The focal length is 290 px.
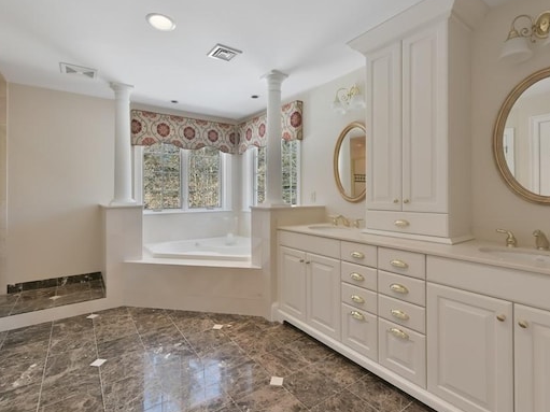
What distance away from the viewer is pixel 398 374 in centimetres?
177

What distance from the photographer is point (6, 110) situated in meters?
3.09

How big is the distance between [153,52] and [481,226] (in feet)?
9.30

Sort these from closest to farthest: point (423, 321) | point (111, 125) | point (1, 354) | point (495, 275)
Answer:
point (495, 275), point (423, 321), point (1, 354), point (111, 125)

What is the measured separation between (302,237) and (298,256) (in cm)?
18

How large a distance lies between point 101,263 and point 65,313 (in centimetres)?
90

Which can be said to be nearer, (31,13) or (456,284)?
(456,284)

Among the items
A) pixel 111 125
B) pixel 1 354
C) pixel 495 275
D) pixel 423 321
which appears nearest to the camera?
pixel 495 275

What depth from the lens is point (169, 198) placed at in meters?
4.27

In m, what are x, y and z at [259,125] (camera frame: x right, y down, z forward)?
(-0.22, -1.15, 4.11)

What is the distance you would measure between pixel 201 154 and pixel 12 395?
3.42 metres

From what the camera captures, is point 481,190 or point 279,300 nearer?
point 481,190

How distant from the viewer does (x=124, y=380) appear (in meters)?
1.89

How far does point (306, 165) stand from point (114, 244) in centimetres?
229

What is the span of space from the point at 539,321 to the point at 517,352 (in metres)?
0.18

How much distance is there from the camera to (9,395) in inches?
68.7

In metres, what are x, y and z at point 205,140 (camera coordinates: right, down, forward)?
(-1.05, -0.99, 4.33)

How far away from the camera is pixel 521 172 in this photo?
1.75m

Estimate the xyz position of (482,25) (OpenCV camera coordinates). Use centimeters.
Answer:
(136, -119, 189)

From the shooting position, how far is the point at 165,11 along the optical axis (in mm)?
1882

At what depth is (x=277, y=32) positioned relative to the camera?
2144 millimetres

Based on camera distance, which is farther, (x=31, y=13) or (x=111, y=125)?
(x=111, y=125)

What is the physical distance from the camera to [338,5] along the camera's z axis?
184cm
